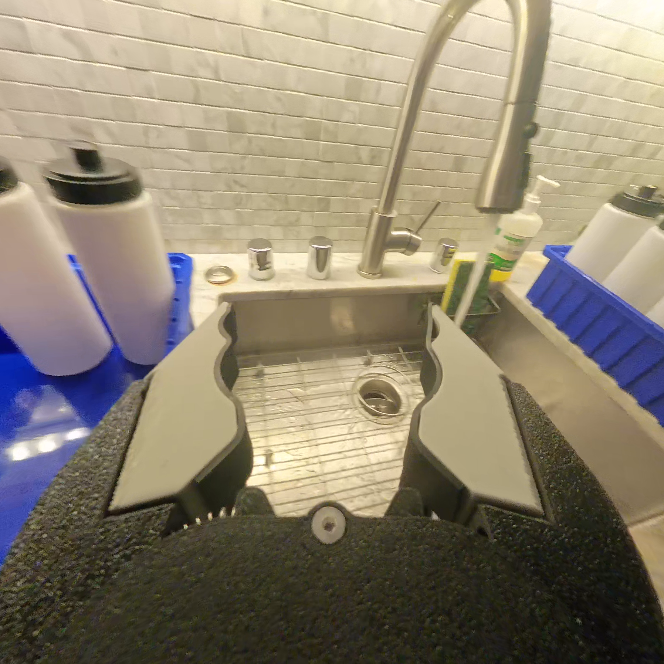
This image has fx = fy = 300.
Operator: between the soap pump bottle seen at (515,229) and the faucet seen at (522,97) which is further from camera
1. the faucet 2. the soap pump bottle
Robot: 2. the soap pump bottle
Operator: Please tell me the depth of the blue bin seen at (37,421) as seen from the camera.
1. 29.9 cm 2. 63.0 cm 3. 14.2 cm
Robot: 1. 29.9 cm
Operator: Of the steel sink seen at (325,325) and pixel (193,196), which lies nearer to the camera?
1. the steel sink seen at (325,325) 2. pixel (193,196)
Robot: 2. pixel (193,196)
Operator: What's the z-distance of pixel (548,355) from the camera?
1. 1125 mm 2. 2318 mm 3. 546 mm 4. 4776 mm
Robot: 3. 546 mm
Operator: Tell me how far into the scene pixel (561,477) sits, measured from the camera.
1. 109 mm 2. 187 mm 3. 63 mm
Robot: 3. 63 mm
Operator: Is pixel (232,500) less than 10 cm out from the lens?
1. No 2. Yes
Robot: 2. Yes
